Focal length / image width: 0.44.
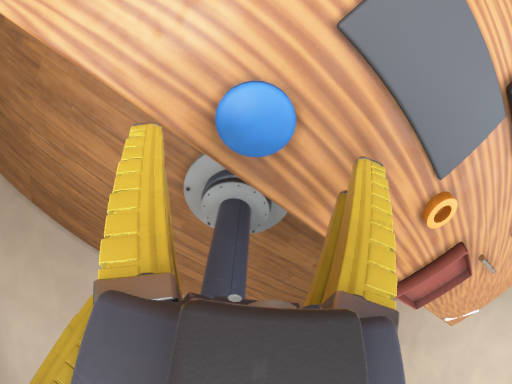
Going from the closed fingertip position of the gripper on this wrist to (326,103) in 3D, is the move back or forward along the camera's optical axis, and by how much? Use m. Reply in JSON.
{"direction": "forward", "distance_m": 0.019}

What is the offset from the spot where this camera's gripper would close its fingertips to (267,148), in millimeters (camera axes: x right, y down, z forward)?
(8, -17, 35)

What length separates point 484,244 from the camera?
0.939 feet

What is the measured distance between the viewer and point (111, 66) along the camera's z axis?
0.144 metres

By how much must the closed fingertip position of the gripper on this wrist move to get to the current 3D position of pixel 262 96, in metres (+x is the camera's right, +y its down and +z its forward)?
(0.004, -0.051, 0.009)

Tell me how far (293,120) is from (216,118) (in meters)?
0.060

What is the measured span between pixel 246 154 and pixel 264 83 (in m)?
0.060

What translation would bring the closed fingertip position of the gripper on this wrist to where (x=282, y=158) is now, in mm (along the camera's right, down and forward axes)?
(22, -12, 52)

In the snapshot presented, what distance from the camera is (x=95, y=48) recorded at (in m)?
0.132

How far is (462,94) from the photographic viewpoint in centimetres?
13.4

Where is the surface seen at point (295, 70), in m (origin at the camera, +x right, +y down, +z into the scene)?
(0.030, -0.091, 0.151)

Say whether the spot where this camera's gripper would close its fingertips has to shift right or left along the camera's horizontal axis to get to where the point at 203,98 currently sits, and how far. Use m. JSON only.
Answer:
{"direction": "left", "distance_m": 0.043}

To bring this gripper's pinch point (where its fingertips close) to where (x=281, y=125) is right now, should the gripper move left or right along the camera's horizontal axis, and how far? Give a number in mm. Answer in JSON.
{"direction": "right", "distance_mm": 19}

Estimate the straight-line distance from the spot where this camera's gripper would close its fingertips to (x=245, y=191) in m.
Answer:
0.811

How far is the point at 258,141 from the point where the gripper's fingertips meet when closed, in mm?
38

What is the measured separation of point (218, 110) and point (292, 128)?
0.193ft

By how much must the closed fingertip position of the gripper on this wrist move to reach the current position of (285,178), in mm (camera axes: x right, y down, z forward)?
(27, 5, 65)

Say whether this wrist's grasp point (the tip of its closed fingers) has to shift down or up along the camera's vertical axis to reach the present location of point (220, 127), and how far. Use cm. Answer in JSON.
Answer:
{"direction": "up", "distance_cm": 3.2}

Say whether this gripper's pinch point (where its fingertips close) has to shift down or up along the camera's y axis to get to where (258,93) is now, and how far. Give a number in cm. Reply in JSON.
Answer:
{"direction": "up", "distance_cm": 5.3}

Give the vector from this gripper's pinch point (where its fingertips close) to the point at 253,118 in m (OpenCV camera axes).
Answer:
(-0.003, -0.038, 0.019)
